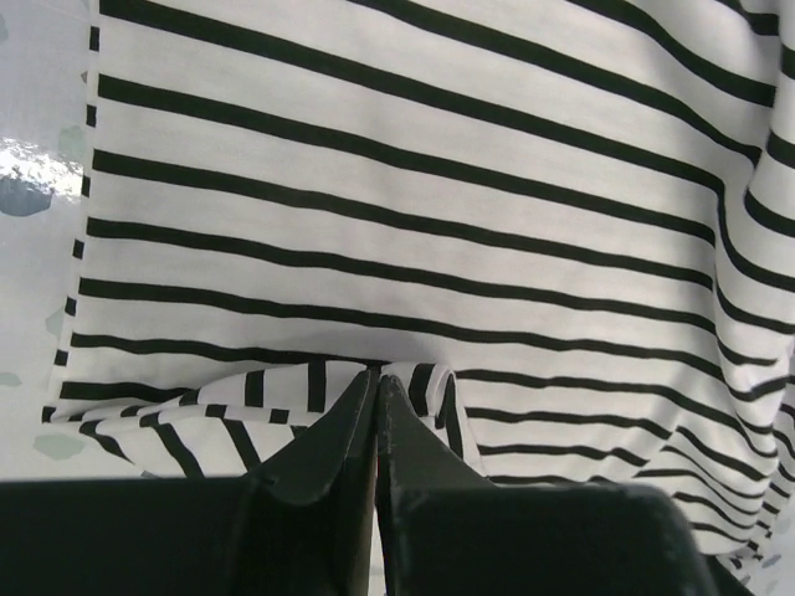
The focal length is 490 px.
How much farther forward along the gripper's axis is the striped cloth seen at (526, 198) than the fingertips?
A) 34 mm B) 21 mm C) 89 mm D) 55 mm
D) 55 mm
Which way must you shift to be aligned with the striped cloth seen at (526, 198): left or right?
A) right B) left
A) right
